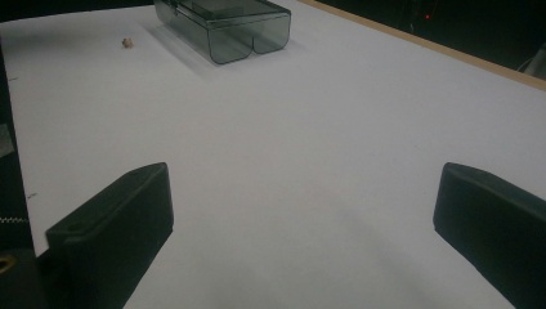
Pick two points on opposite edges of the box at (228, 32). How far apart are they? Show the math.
Real size ≈ 16.1 cm
Edge pixels: (177, 32), (289, 32)
Size in pixels = 289 − 177 = 112 px
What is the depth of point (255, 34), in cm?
34.1
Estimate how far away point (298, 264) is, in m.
0.161
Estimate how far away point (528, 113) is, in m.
0.300
